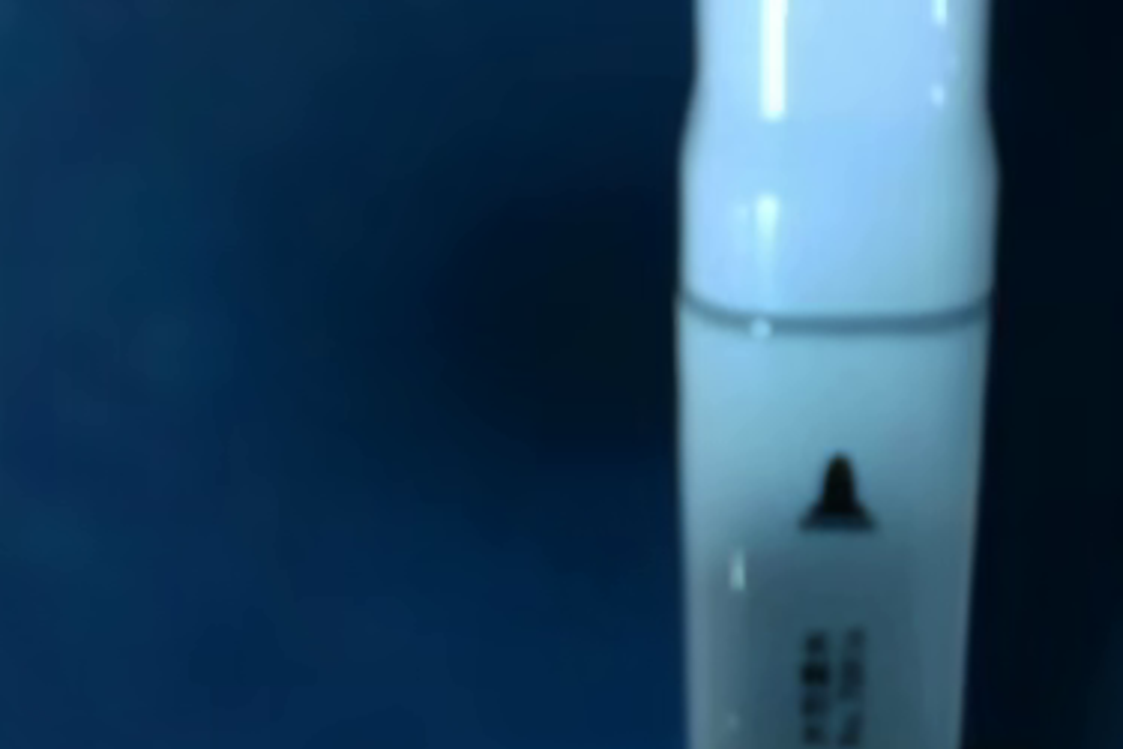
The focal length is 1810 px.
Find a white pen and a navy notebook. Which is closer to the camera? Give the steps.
White pen: pixel (837, 154), depth: about 8.5 cm
Navy notebook: pixel (253, 55), depth: about 14.1 cm
Compare the depths: 8.5 < 14.1
Closer to the camera: white pen
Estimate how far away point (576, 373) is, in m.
0.154
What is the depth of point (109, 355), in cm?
15.2
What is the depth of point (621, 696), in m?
0.171
